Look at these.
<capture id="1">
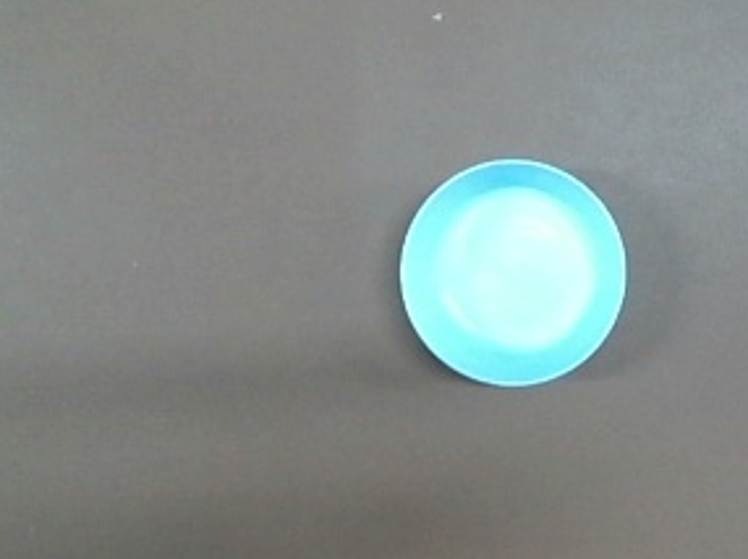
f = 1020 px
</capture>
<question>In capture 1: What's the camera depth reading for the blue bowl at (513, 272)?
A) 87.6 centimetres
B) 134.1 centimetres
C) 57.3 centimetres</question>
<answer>C</answer>
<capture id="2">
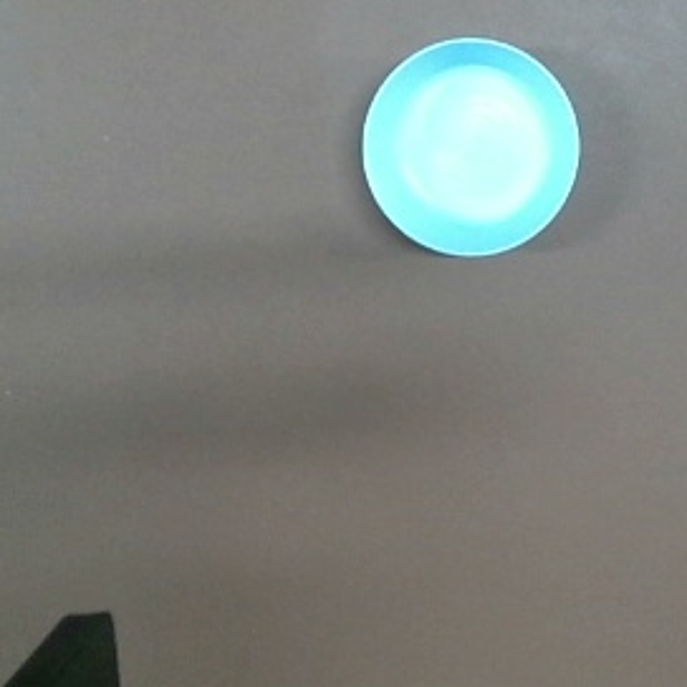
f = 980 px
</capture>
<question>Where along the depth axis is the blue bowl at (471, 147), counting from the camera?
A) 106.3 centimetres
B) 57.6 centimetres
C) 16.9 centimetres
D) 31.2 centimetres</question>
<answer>B</answer>
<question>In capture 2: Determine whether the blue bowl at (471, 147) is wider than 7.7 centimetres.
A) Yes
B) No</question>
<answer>A</answer>
